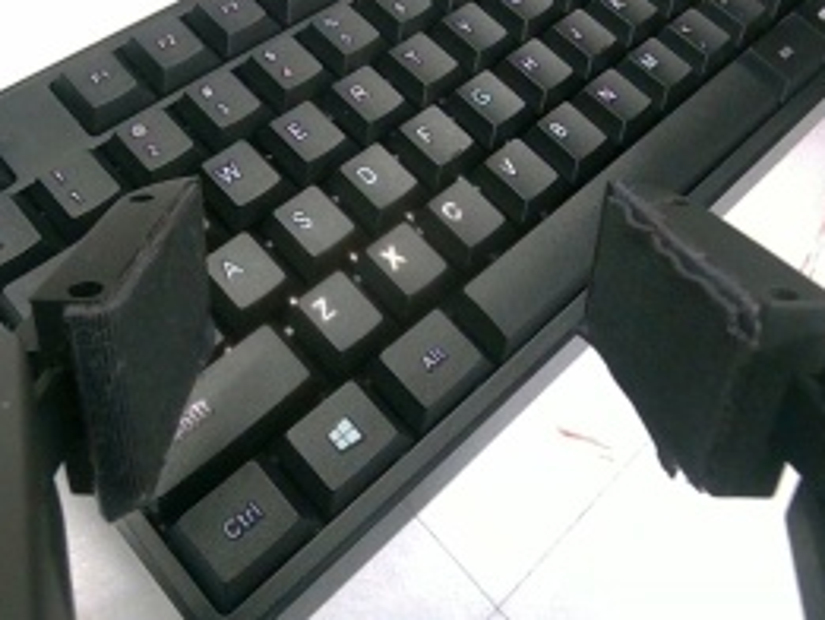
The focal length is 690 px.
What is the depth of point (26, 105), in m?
0.156
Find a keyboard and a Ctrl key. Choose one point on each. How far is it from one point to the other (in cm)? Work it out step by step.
Keyboard: pixel (406, 90), depth ~ 16.9 cm
Ctrl key: pixel (244, 526), depth ~ 12.0 cm
Difference across the image ~ 9.6 cm
Depth difference = 16.9 - 12.0 = 4.9 cm
Straight-line distance = sqrt(difference across the image**2 + depth difference**2) = sqrt(9.6**2 + 4.9**2) = 10.8 cm
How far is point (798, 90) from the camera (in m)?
0.188
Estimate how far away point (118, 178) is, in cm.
14.9
